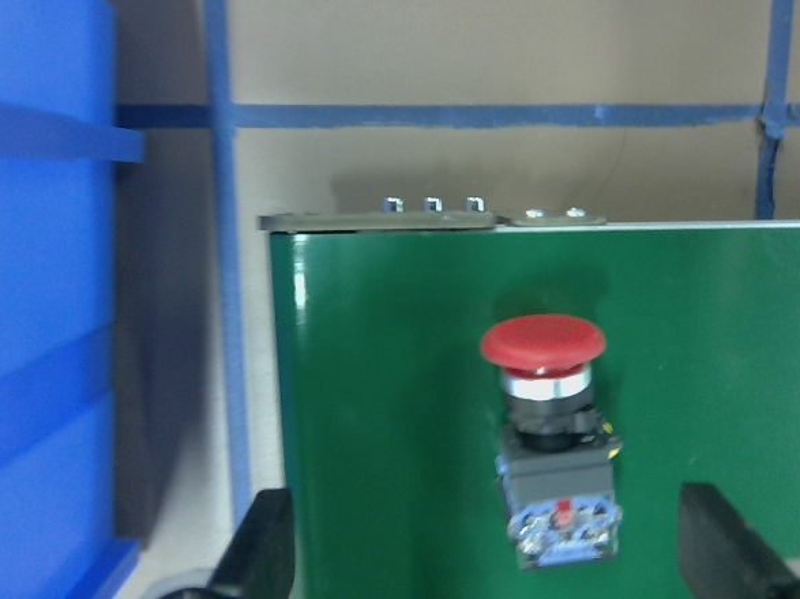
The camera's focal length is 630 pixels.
The approach-axis offset between the TCP and the red cap at pixel (547,341) is 2.0 inches.
The gripper's vertical error to the red cap at pixel (547,341), expressed in its own frame, is 1.2 inches up.
Laterally, the red cap at pixel (547,341) lies away from the gripper tips by 1.0 inches to the right.
